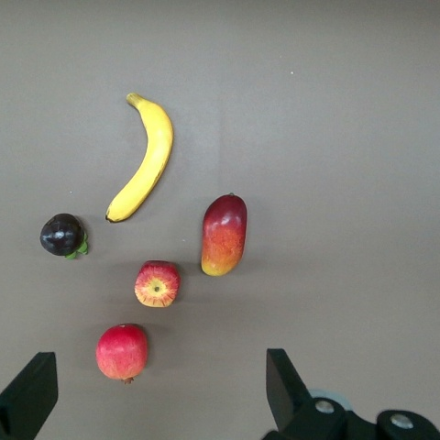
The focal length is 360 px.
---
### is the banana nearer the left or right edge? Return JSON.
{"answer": "left"}

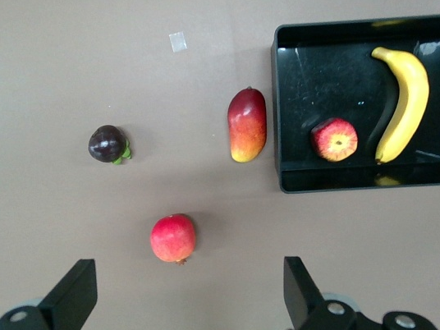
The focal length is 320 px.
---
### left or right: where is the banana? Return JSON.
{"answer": "right"}

